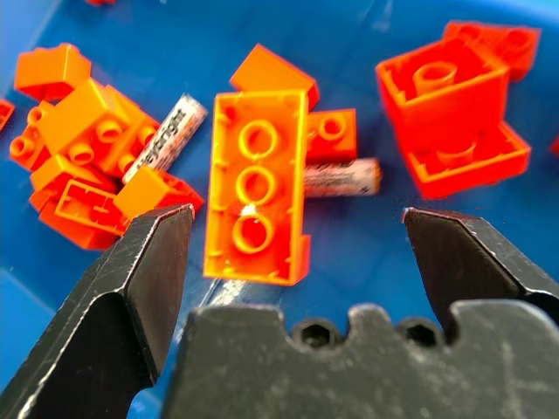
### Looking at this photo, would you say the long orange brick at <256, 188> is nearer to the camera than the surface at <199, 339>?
No

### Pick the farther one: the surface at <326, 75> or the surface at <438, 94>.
surface at <326, 75>

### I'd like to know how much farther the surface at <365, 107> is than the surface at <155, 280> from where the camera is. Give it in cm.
6.9

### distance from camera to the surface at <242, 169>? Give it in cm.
12.2

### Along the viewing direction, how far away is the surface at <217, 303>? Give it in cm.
14.3

